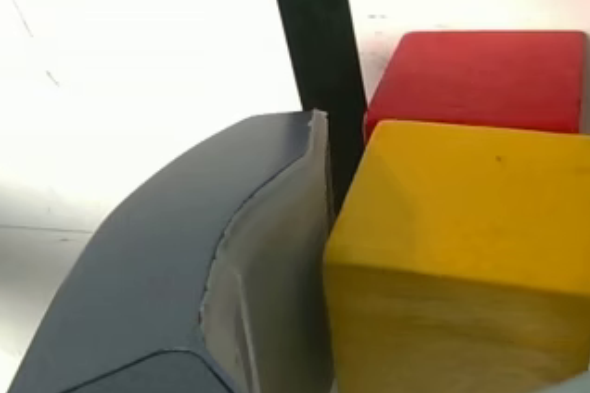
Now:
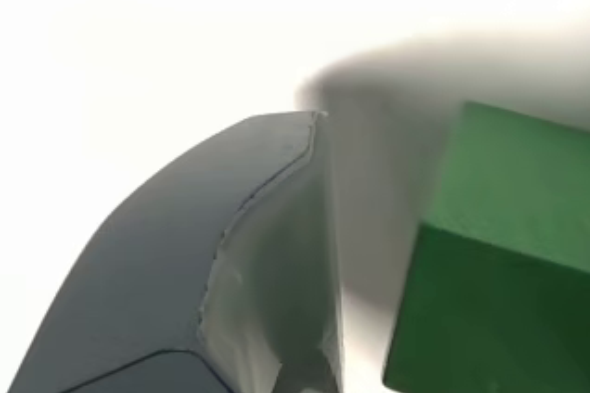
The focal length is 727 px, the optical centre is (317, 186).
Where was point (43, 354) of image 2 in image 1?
on the gripper
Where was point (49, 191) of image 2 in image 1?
out of view
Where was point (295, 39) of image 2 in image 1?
out of view
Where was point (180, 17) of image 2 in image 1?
out of view
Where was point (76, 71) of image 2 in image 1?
out of view
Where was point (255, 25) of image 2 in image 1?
out of view
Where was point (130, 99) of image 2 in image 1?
out of view
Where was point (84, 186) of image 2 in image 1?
out of view
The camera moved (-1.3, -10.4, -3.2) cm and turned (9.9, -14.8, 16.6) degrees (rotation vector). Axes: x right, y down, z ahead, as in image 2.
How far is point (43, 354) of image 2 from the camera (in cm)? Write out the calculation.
Match in image 1: it moves with the camera, so can't triangulate
Depth by eye ~ 7.7 cm
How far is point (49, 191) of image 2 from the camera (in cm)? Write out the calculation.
Match in image 1: out of view, so can't triangulate
Depth by eye ~ 19.6 cm
